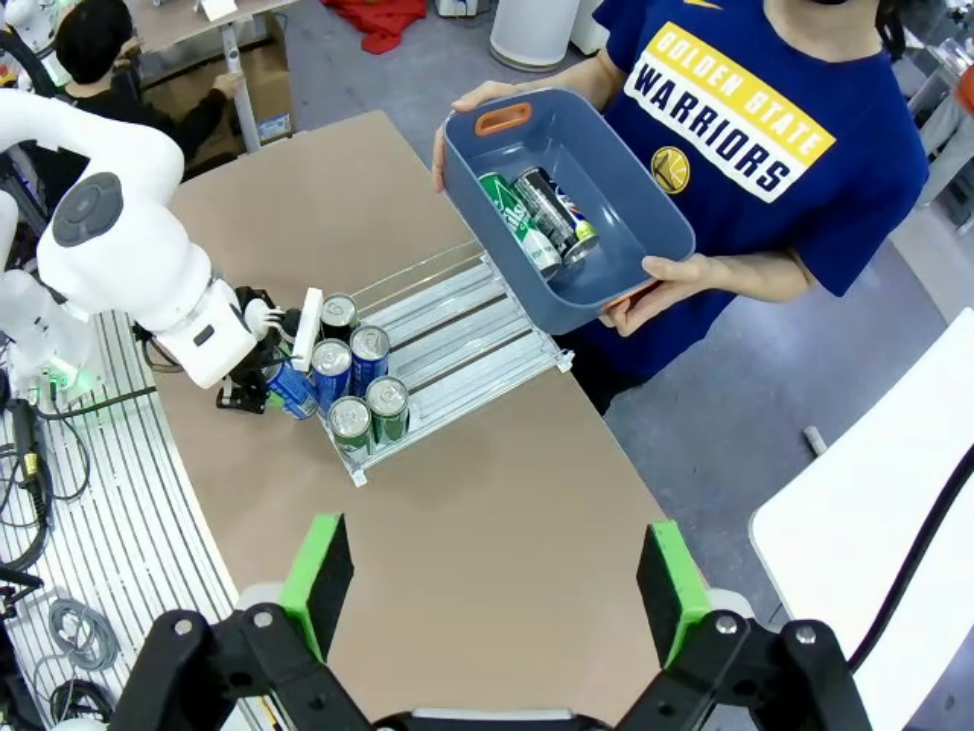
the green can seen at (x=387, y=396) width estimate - 4.6 centimeters
